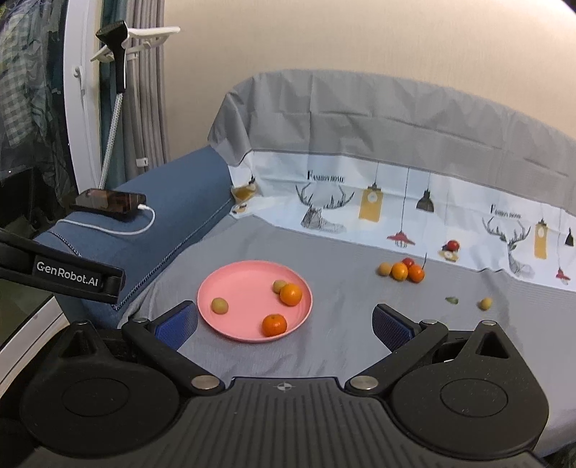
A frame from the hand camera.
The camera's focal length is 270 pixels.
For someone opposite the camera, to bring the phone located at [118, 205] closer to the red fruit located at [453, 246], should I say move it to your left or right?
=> left
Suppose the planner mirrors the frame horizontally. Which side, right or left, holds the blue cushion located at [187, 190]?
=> right
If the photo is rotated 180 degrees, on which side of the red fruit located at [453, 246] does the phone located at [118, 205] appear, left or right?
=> right
